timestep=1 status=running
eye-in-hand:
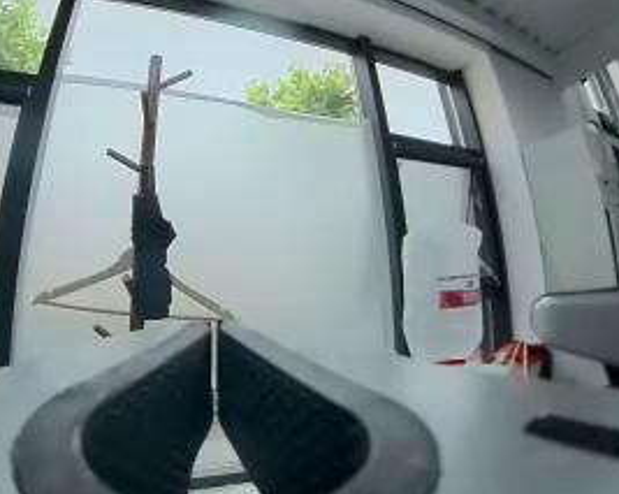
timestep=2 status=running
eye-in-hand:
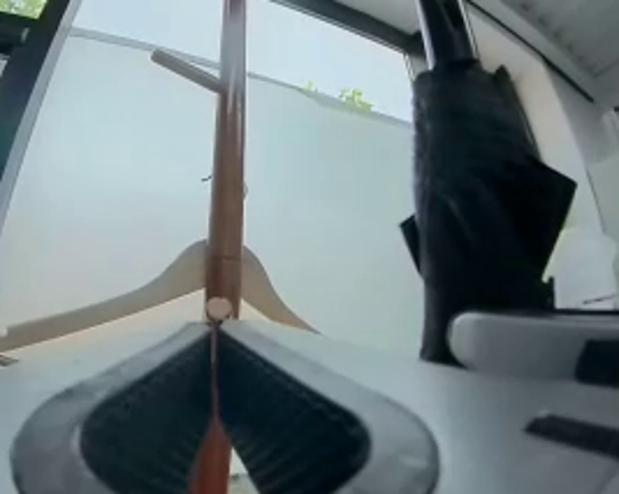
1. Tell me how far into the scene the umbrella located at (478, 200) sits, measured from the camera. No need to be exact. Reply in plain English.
Approximately 17 cm.
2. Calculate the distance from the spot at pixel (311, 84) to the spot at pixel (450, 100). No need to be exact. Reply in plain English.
That's roughly 127 cm.
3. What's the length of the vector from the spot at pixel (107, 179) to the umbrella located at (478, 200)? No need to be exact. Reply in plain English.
Close to 91 cm.
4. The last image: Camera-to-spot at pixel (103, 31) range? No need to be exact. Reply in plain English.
It's about 87 cm away.
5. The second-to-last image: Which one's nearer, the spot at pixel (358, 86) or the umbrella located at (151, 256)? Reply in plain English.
The umbrella located at (151, 256) is closer.
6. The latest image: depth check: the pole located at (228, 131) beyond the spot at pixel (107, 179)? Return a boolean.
False
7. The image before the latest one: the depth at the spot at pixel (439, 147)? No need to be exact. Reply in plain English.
It's about 208 cm away.
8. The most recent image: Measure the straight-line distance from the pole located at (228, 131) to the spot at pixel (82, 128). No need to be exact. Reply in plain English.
roughly 73 cm
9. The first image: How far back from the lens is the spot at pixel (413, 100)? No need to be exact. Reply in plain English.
It's roughly 221 cm from the lens.
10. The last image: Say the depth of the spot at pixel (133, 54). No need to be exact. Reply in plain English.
It's about 90 cm away.
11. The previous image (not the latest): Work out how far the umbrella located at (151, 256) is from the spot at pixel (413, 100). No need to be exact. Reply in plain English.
210 cm
